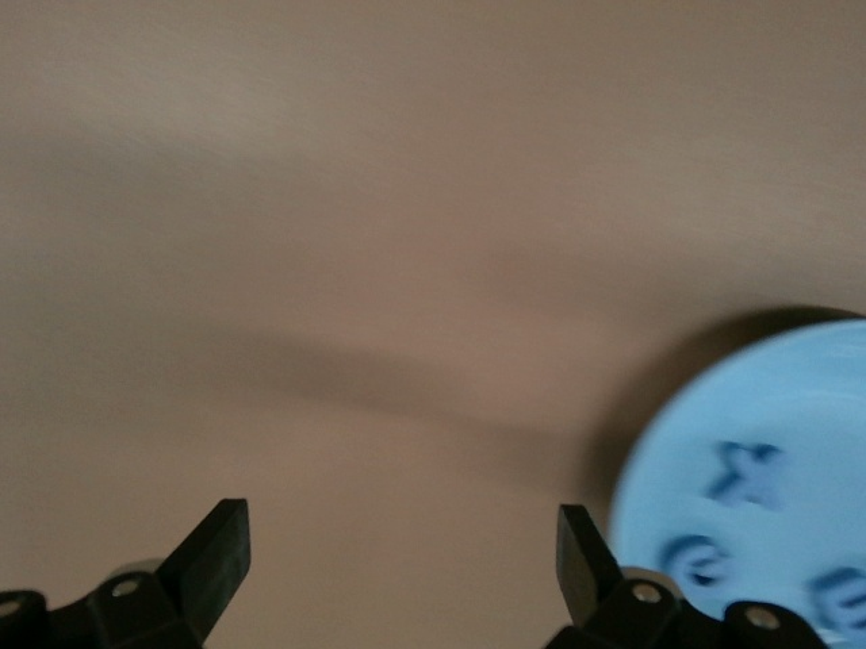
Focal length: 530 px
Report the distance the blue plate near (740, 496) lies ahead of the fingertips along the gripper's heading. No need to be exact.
0.09 m.
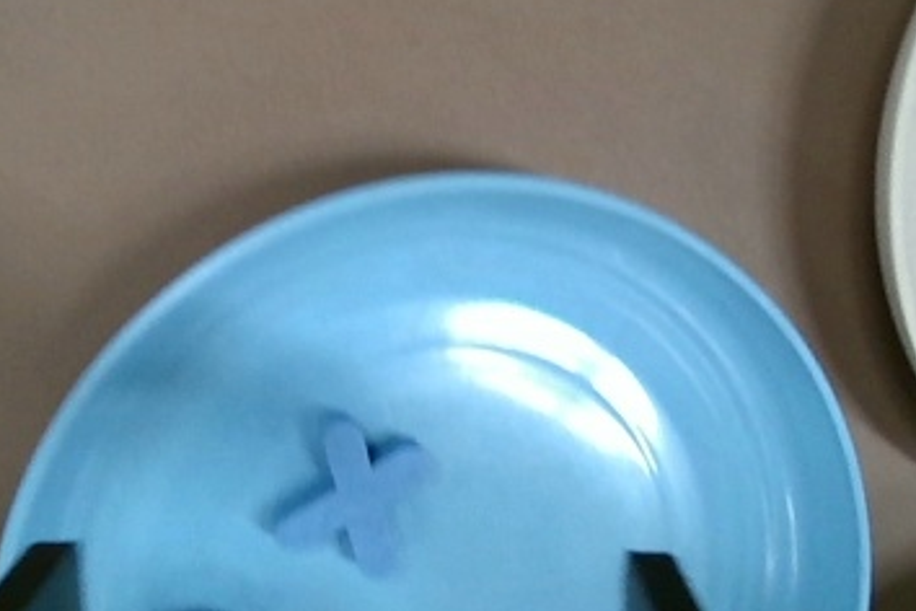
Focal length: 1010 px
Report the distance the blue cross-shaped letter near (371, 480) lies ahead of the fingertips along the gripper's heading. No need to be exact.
0.06 m.
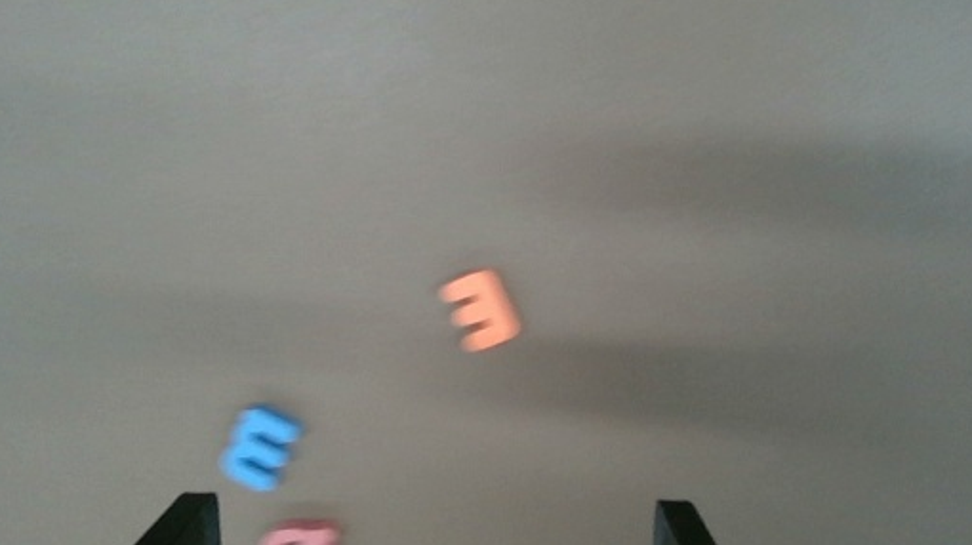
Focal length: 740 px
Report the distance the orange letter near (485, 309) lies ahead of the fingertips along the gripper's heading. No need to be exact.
0.15 m.
